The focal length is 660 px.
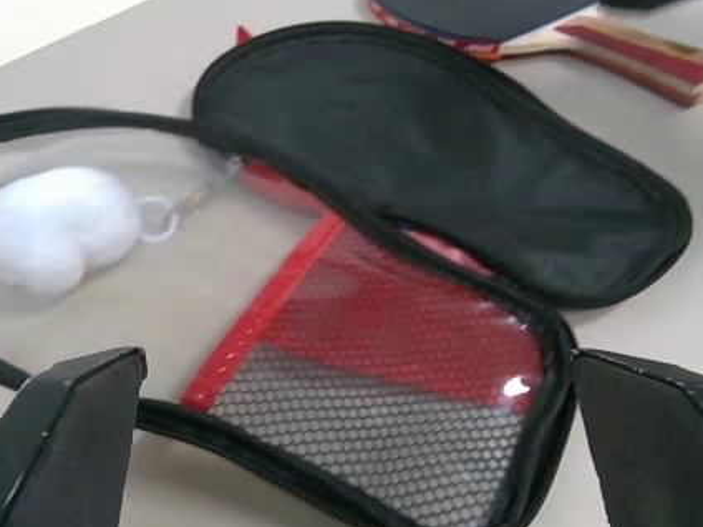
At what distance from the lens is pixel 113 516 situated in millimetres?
84

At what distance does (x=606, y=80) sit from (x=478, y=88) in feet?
0.295

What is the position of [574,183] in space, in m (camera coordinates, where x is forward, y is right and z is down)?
(0.312, 0.102, -0.037)

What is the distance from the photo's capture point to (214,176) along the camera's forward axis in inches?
11.79

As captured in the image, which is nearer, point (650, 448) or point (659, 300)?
point (650, 448)

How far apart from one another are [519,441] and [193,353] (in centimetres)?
11.1

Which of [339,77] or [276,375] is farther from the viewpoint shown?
[339,77]

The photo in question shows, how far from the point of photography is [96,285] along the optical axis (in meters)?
0.240

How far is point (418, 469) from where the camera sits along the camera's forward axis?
0.615 ft

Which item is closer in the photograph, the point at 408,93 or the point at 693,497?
the point at 693,497

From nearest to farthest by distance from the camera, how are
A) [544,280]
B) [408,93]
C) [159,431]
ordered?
[159,431] < [544,280] < [408,93]

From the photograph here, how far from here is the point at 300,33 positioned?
394 millimetres

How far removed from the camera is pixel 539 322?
0.234 meters

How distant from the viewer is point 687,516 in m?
0.074

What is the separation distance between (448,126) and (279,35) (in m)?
0.122

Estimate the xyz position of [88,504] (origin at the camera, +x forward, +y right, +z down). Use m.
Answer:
(0.073, -0.031, 0.029)

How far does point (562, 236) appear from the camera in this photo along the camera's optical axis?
11.17 inches

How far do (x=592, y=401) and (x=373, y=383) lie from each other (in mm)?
116

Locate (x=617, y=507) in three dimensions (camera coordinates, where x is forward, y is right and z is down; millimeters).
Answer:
(90, 36, 34)

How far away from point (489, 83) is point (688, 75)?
4.27 inches

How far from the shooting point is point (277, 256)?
262 millimetres

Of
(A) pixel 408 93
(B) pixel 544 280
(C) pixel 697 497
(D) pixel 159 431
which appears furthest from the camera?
(A) pixel 408 93

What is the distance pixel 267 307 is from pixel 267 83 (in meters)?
0.179
